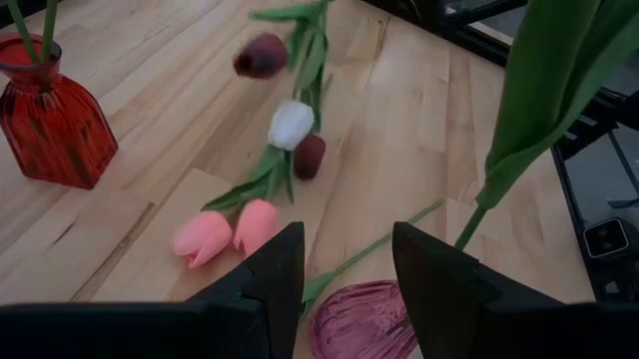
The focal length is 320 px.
Pretend the robot grabs the vase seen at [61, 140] and brings it to the pink flower seen at [201, 239]. Does the gripper carry it left or right in the frame?
A) left
B) right
Answer:
B)
To place the white flower seen at [292, 124] at the vase, which direction across the image would it travel, left or right?
A) left
B) right
Answer:
A)
Toward the pink flower seen at [201, 239] in the image: is the white flower seen at [292, 124] moved up or down?
A) down
B) up
Answer:
A)
For the pink flower seen at [201, 239] to reach the vase, which vertical direction in the image does it need to move?
A) up
B) down
Answer:
A)
